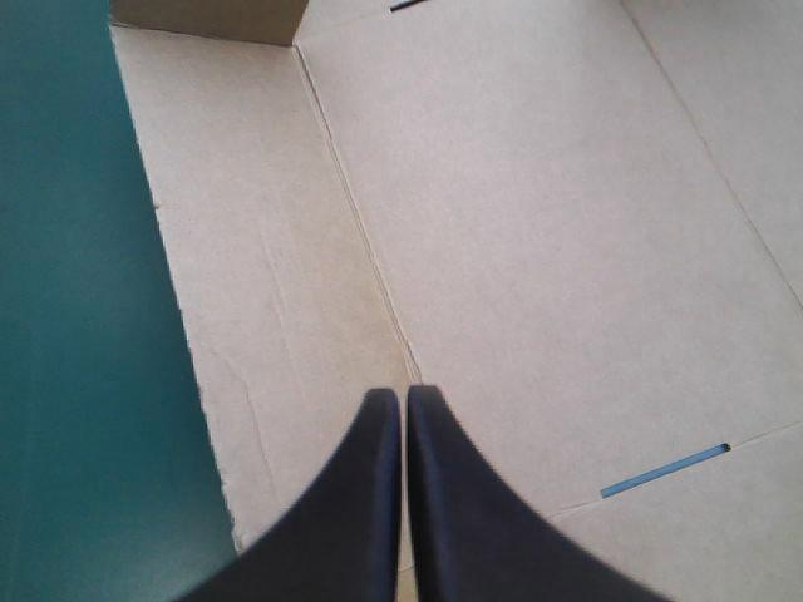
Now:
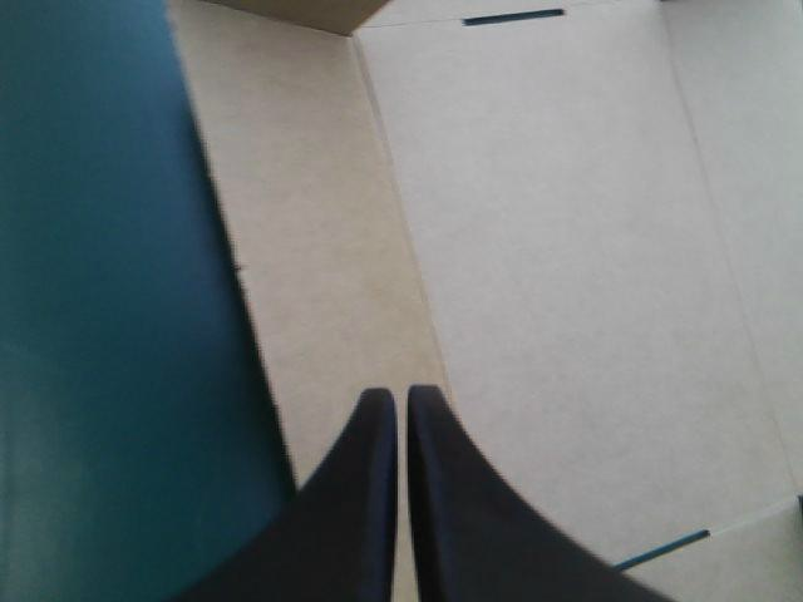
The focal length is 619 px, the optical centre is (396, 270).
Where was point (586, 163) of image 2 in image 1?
[527, 95]
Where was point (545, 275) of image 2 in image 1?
[494, 200]
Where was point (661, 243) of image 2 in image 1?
[625, 151]
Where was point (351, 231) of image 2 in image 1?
[285, 182]
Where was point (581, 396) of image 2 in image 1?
[550, 309]
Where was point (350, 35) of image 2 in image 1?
[291, 45]
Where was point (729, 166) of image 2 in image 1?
[697, 64]
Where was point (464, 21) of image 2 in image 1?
[392, 9]
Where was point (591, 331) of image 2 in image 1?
[553, 245]
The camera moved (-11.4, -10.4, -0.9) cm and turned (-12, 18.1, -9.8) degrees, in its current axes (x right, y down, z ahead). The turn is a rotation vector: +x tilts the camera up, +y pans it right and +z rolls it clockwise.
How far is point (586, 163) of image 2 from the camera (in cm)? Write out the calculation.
In image 1: (527, 95)
Lens distortion: small
Corrected for the turn = (527, 95) rotated by (12, -18.1, 9.8) degrees = (373, -40)
Parallax in x = 373 - 586 = -213 px
Pixels from centre = 373 - 396 = -23 px
Depth = (focal length * move right - pixels from centre * move ahead) / parallax = (619 * (-11.4) - (-23) * (-0.9)) / (-213) = (-7056.6 - 20.7) / (-213) = -7077.3 / (-213) = 33.2 cm
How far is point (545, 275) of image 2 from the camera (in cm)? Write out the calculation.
In image 1: (494, 200)
Lens distortion: small
Corrected for the turn = (494, 200) rotated by (12, -18.1, 9.8) degrees = (320, 65)
Parallax in x = 320 - 545 = -225 px
Pixels from centre = 320 - 396 = -76 px
Depth = (focal length * move right - pixels from centre * move ahead) / parallax = (619 * (-11.4) - (-76) * (-0.9)) / (-225) = (-7056.6 - 68.4) / (-225) = -7125 / (-225) = 31.7 cm
